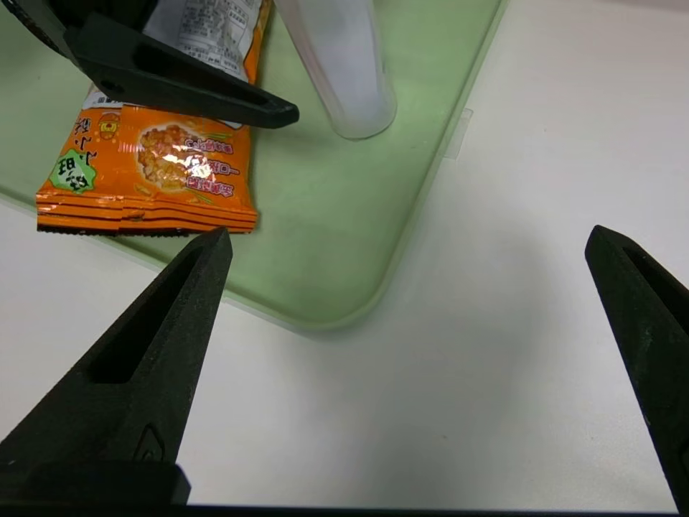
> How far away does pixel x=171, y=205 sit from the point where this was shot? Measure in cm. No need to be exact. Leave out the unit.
24
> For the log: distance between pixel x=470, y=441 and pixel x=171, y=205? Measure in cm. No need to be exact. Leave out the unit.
18
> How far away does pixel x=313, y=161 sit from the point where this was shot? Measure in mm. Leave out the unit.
256
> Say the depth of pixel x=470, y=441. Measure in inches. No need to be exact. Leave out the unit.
8
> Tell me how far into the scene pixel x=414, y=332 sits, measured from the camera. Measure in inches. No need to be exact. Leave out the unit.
9
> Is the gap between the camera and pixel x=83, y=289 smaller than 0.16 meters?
no
